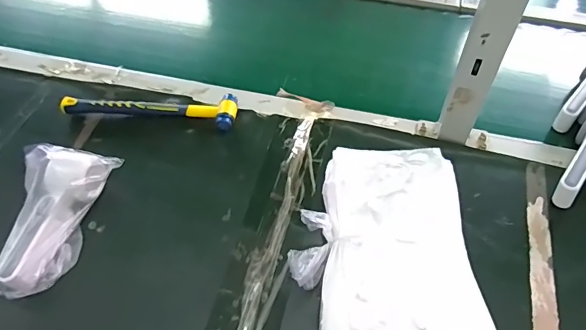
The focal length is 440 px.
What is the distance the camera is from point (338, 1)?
0.836m

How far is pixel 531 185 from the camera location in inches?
21.83

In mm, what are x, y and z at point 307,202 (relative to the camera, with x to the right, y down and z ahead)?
(19, 46, 547)

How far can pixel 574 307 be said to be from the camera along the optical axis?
47.2 cm

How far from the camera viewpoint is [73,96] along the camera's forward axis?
66.4 cm

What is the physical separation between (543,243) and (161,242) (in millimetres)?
460

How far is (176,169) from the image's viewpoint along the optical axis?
1.959 ft

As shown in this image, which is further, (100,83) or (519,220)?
(100,83)

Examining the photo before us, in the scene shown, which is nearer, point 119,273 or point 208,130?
point 119,273

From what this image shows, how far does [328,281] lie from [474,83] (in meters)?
0.287

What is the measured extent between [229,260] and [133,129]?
25.0 centimetres

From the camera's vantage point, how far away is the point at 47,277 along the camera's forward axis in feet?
1.645

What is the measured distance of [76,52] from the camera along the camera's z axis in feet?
2.624

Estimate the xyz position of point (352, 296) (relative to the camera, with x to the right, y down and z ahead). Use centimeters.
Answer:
(6.0, 12.9, 42.5)

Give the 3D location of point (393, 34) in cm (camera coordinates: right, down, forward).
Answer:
(18.1, -23.4, 77.2)

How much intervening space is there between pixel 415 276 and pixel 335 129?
24.5 cm

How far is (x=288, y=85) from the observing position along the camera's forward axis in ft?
2.274

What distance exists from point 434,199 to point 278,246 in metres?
0.189

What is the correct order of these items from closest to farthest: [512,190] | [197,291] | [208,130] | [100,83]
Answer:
[197,291]
[512,190]
[208,130]
[100,83]

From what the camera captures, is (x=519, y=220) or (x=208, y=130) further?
(x=208, y=130)

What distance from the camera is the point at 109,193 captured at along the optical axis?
57.7 centimetres

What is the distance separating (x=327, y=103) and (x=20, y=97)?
45.7 centimetres

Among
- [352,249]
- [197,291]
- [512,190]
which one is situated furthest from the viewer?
[512,190]
